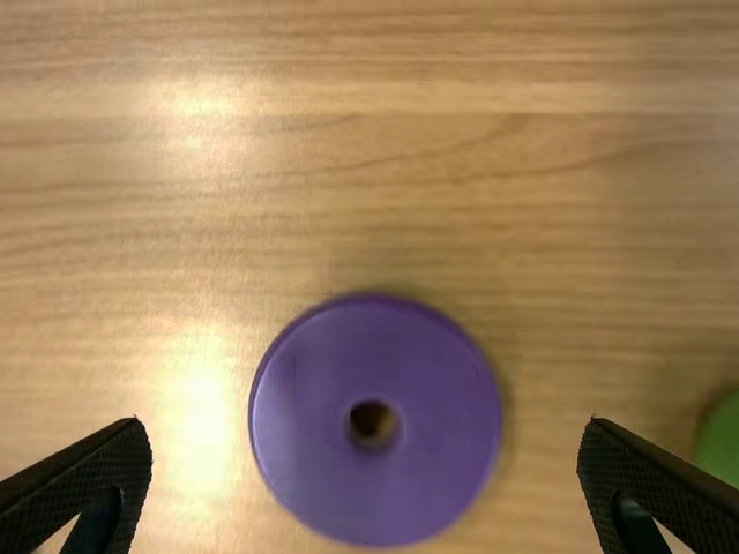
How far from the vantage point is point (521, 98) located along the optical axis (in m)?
0.145

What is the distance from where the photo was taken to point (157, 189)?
6.14 inches

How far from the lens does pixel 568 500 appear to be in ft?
0.472

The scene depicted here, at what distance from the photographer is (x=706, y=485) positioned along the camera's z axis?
6.3 centimetres

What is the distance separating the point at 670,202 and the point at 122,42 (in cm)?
19.3

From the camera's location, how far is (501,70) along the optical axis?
14.5 cm

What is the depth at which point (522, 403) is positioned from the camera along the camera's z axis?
0.476 ft

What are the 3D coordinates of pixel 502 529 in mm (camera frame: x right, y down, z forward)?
(46, 82, 146)

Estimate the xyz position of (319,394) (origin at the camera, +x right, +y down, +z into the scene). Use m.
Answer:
(-0.012, 0.033, 0.130)

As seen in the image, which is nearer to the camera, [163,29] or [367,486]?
[367,486]

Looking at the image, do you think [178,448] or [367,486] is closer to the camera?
[367,486]

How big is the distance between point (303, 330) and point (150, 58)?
0.112 metres

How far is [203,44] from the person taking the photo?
6.07 inches

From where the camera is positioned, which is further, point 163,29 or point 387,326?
point 163,29

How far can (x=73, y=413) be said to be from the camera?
0.524 ft

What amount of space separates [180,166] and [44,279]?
65mm

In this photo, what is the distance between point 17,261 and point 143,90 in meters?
0.077
